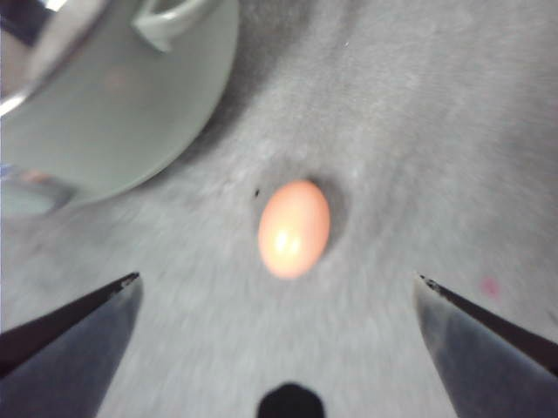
Tell me the width of the egg at <294, 228> in the real world. Round it. Spell it out.
Answer:
four centimetres
longest dimension the egg at <294, 228>
Round it. Spell it out.
Answer:
six centimetres
What distance separates the egg at <294, 228> from the camera? Round it. Spell it out.
Answer:
twenty-three centimetres
The pot at <132, 104> is how far from the egg at <294, 228>? Round it. Spell it out.
Answer:
eleven centimetres
